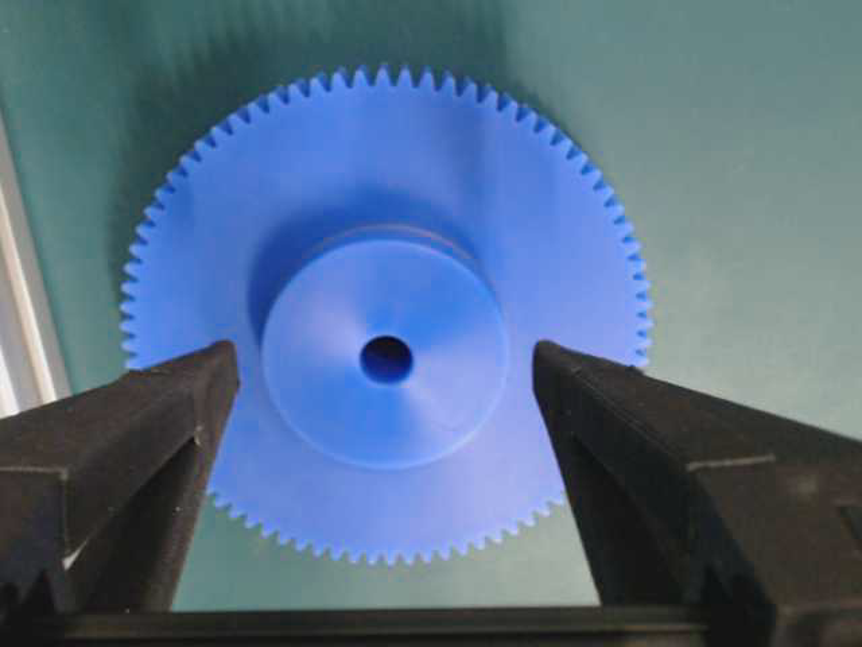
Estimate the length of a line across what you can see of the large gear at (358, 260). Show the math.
True span: about 13.1 cm
Opposite edges: (257, 100), (527, 526)
Apparent span = sqrt((527 - 257)^2 + (526 - 100)^2) = 504 px
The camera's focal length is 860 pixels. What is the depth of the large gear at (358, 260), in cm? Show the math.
Distance = focal length * true span / apparent span = 860 * 13.1 / 504 = 22.4 cm
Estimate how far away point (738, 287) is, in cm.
22.8
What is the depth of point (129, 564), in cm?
12.8
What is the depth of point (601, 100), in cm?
21.1
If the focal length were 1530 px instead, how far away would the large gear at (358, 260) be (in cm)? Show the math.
Distance = focal length * true span / apparent span = 1530 * 13.1 / 504 = 39.8 cm
